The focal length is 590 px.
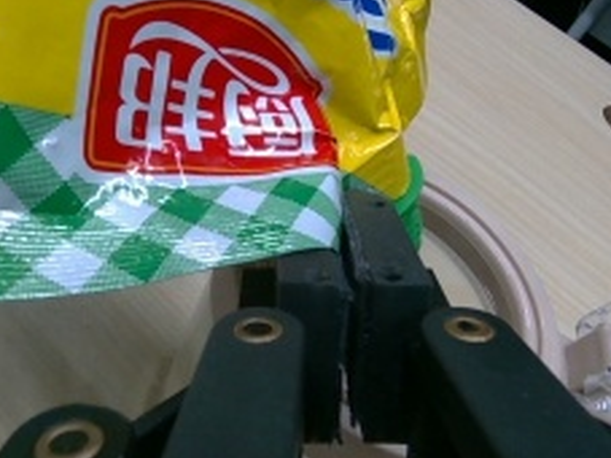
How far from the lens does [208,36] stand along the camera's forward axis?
8.5 centimetres

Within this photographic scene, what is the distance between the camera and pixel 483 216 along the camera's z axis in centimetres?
15.4

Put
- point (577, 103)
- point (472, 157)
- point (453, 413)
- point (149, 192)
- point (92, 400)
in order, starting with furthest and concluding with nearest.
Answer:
point (577, 103), point (472, 157), point (92, 400), point (149, 192), point (453, 413)

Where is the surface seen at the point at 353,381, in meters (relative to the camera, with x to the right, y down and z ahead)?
(0.007, 0.021, 0.081)

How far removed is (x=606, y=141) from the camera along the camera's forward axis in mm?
412

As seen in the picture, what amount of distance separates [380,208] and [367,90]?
0.021 metres

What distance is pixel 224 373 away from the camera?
0.208 ft

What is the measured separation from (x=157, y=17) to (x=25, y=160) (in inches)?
1.06

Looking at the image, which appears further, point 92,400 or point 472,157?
point 472,157

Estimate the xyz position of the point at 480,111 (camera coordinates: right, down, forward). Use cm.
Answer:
(11.2, -7.5, 37.6)

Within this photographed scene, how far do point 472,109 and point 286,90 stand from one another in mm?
307

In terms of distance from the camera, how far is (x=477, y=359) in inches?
2.64

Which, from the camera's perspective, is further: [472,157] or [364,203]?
[472,157]

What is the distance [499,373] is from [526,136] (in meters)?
0.343

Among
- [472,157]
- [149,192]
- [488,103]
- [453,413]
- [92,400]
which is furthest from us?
[488,103]

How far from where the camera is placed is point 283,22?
89mm

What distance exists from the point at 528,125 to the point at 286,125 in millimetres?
335

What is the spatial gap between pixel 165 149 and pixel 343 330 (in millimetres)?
37

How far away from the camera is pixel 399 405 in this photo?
0.080 meters

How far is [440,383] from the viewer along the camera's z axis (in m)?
0.067

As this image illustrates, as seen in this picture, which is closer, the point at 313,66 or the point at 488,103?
the point at 313,66

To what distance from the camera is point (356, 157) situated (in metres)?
0.106

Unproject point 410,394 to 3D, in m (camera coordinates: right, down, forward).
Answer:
(0.014, 0.022, 0.078)
